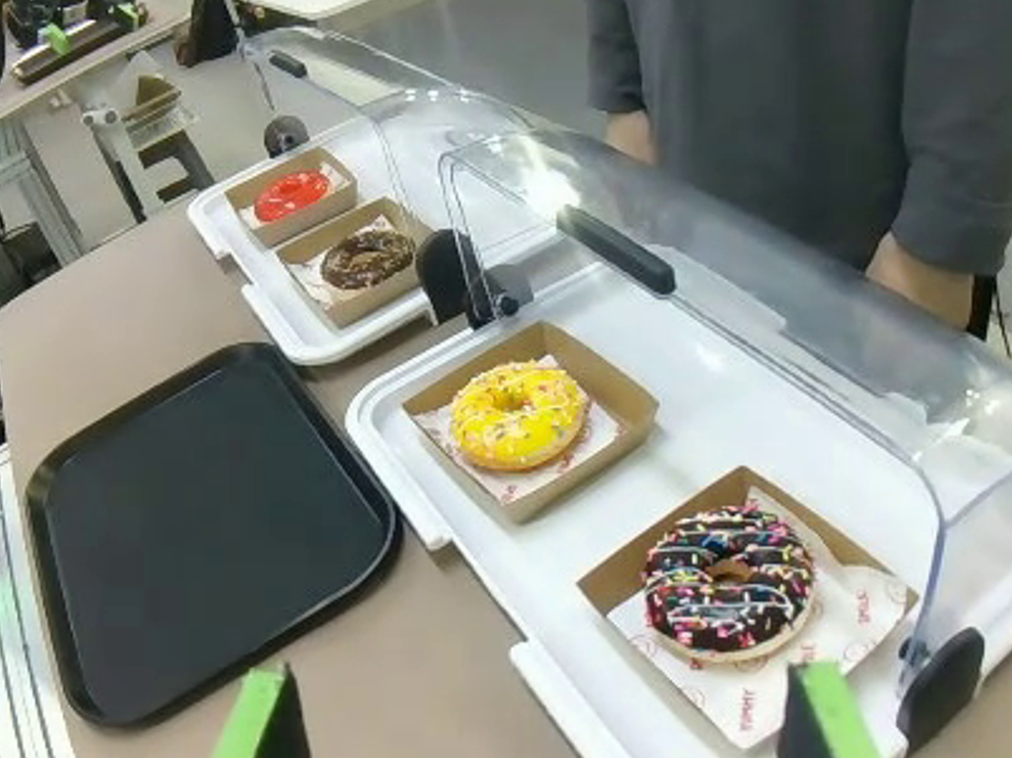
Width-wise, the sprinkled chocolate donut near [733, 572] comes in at 8.7 centimetres.
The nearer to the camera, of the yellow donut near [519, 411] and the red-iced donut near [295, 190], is the yellow donut.
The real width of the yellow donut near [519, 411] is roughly 8.9 centimetres.
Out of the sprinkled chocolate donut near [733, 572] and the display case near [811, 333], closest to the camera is the display case.
